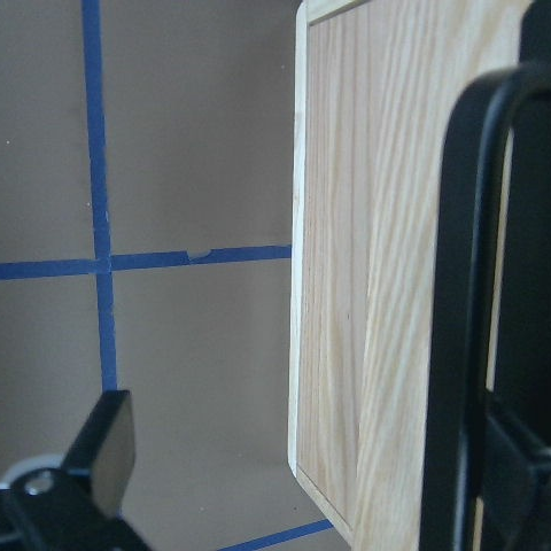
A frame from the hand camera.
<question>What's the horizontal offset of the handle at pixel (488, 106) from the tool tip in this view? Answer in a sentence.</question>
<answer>In the left-right direction, the handle at pixel (488, 106) is displaced from the claw by 4.1 centimeters to the right.</answer>
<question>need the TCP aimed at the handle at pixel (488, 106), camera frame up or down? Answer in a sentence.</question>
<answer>As shown by the wrist cam, the gripper reaches the handle at pixel (488, 106) in aim by moving up.</answer>
